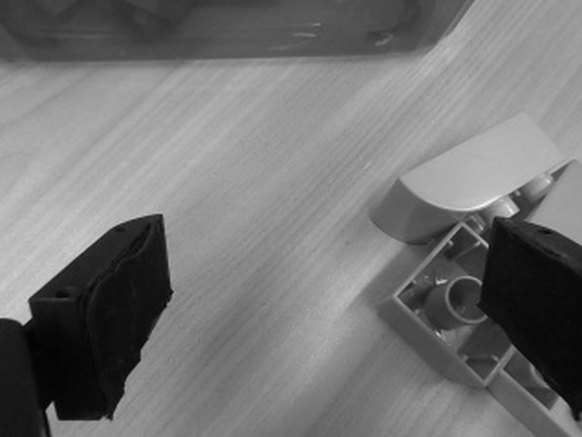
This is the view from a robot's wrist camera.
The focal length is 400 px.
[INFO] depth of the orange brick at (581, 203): 10.9cm
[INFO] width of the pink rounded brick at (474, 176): 2.4cm
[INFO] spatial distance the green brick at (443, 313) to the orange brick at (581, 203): 4.9cm
